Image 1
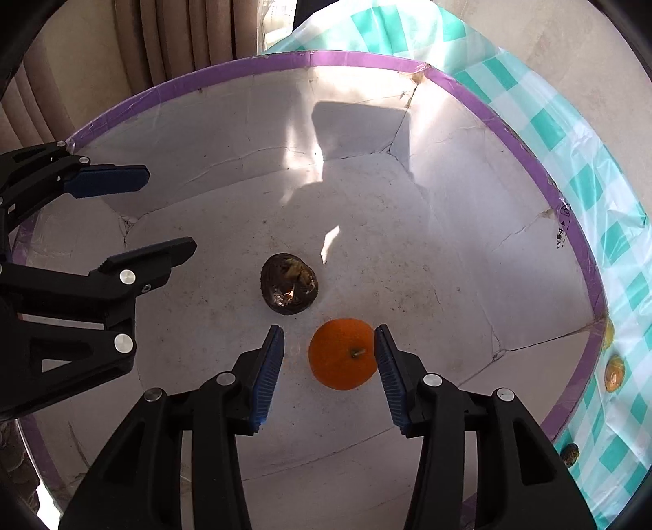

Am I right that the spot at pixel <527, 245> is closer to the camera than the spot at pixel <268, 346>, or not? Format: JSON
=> {"estimate": false}
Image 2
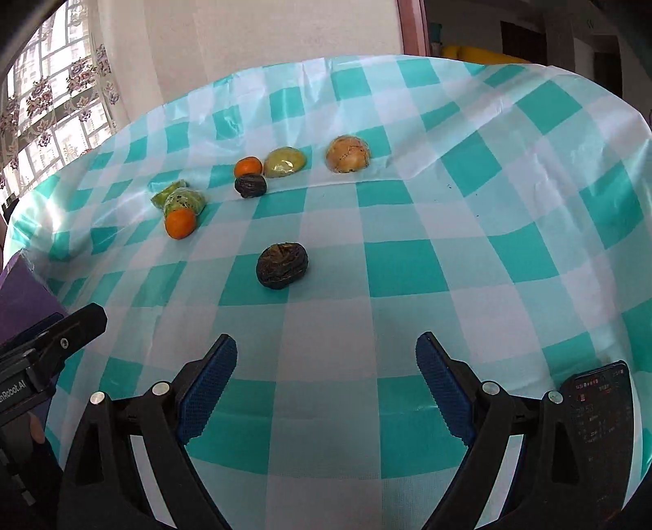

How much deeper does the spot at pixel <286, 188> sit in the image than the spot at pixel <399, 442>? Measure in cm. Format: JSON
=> {"estimate_cm": 19.6}
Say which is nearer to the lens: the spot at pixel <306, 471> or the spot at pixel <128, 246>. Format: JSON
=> {"estimate": "spot at pixel <306, 471>"}
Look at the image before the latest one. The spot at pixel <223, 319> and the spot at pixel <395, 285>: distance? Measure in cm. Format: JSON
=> {"estimate_cm": 13.5}
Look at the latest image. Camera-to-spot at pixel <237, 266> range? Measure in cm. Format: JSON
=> {"estimate_cm": 20.7}
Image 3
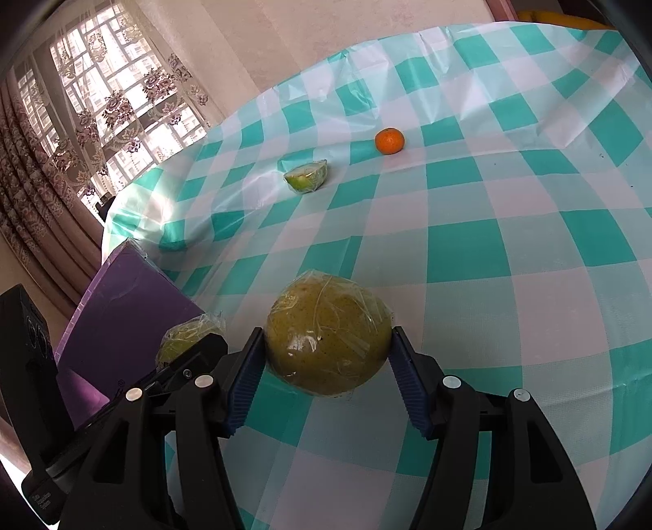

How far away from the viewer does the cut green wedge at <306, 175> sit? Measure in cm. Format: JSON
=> {"estimate_cm": 30.6}
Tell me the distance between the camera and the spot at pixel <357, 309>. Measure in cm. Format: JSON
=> {"estimate_cm": 10.4}
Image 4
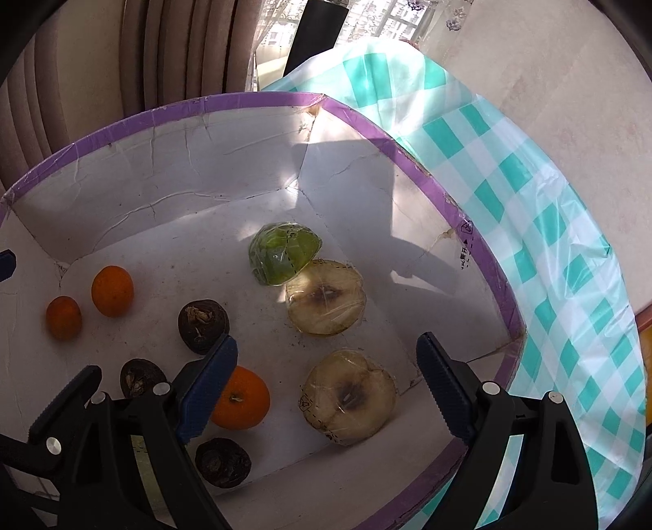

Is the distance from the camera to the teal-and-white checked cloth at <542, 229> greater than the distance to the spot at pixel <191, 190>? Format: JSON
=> {"estimate": true}
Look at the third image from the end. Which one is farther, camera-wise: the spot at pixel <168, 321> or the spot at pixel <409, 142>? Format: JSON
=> {"estimate": "spot at pixel <409, 142>"}
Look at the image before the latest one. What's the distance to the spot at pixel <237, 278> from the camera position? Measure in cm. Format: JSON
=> {"estimate_cm": 26.9}
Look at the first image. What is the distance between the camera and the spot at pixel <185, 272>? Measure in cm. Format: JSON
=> {"estimate_cm": 17.9}
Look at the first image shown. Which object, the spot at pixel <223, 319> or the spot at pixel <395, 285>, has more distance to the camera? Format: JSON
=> {"estimate": "spot at pixel <395, 285>"}
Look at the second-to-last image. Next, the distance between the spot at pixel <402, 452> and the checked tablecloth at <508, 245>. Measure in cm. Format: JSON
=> {"estimate_cm": 14.1}
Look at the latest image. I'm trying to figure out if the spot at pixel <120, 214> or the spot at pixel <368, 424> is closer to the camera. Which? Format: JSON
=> {"estimate": "spot at pixel <368, 424>"}
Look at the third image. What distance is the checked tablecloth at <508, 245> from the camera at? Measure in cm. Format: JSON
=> {"estimate_cm": 13.6}
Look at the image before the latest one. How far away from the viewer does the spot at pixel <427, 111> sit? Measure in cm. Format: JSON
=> {"estimate_cm": 29.5}
